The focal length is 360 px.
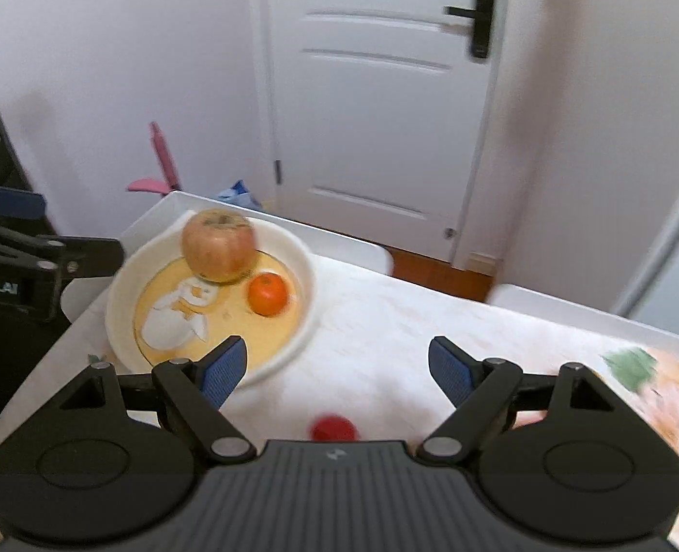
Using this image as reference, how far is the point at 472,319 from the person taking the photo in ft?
1.06

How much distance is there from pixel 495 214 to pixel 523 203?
0.12m

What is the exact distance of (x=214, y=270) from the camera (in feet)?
1.01

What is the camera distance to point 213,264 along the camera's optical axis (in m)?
0.30

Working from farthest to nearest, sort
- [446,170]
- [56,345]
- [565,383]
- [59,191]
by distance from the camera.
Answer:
[446,170] → [59,191] → [56,345] → [565,383]

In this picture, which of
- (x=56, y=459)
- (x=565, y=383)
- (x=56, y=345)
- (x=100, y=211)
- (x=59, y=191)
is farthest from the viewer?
(x=100, y=211)

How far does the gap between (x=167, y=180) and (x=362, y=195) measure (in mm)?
932

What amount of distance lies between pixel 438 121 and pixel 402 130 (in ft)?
0.42

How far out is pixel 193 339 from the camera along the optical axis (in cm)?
29.8

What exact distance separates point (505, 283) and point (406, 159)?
0.55 m

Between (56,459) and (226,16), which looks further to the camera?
(226,16)

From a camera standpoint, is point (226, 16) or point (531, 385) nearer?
point (531, 385)

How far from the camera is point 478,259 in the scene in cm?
135.7

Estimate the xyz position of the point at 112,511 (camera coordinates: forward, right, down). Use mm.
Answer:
(37, -33, 35)

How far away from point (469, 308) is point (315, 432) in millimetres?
187

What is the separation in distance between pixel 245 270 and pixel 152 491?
0.30 metres

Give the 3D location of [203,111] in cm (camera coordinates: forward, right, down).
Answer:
(98.9, -42.7, -51.0)

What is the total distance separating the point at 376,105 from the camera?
1.09 meters

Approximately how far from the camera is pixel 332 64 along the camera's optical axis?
1.04 meters

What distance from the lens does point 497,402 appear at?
72 millimetres

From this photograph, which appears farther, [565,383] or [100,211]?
[100,211]

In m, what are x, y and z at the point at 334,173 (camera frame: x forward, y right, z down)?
(1.349, -0.018, -0.394)

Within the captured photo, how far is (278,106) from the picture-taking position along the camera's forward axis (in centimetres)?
122.2
